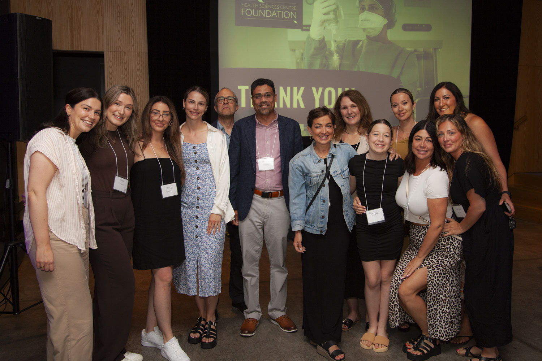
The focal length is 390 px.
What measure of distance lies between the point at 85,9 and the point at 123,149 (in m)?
4.08

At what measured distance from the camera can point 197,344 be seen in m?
2.68

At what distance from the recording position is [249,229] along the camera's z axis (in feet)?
9.32

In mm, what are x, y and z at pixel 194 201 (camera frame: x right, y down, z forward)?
(-503, 139, 2578)

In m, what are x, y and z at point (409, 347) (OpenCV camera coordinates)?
(0.89, 1.07, 2.52)

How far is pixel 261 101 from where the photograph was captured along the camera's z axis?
9.23ft

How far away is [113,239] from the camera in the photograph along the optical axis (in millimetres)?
2195

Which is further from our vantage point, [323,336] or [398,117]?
[398,117]

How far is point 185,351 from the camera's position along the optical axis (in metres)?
2.57

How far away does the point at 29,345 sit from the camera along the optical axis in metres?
2.62

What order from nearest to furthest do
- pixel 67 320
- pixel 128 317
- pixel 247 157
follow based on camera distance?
pixel 67 320 < pixel 128 317 < pixel 247 157

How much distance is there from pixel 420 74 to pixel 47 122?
516 cm

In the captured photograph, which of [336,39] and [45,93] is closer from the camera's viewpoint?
[45,93]

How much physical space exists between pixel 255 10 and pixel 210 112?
146 centimetres

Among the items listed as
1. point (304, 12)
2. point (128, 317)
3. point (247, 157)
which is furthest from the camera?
point (304, 12)

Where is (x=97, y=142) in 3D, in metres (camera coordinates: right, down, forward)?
(-0.98, -0.21, 2.21)

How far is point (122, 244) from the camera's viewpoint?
2.24m

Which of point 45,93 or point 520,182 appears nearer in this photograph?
point 45,93

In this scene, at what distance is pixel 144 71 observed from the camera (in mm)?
5555

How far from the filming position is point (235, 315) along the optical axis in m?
3.17

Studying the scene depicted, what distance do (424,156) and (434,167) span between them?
0.09 metres

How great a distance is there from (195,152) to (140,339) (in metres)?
1.37

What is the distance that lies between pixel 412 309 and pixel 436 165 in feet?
3.01
